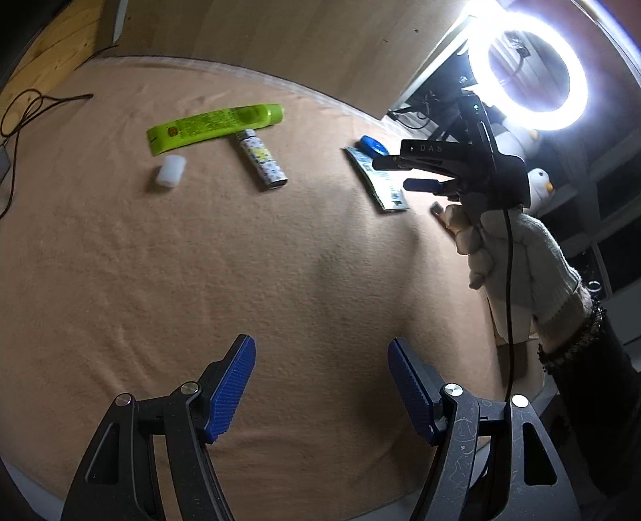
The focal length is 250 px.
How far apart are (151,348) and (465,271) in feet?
1.298

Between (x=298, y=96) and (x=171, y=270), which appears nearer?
(x=171, y=270)

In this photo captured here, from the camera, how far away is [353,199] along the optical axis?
266mm

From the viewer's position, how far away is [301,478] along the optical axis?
136 millimetres

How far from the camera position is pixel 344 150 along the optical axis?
29.8 centimetres

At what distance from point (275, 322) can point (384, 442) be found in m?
0.143

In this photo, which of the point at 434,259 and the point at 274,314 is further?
the point at 434,259

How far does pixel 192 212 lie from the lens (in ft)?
0.573

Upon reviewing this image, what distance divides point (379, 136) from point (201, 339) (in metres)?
0.387

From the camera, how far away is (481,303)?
32.6 centimetres

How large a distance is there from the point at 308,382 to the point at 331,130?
0.314 meters

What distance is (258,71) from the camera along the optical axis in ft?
0.904

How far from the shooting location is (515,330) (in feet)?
0.608

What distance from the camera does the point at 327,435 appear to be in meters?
0.159

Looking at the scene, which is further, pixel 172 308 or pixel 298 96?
pixel 298 96

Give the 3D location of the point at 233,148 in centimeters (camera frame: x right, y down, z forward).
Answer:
(-8.9, -13.0, 21.7)

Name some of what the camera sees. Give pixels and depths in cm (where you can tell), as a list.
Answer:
- bright ring light (529, 76)
- tan blanket (240, 261): 18.1 cm
- green tube (212, 127): 20.0 cm
- patterned cylinder (263, 164): 21.2 cm
- penguin toy (539, 182)
- small white cap (171, 171): 16.5 cm

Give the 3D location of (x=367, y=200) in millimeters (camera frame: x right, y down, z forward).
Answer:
(56, -88, 278)
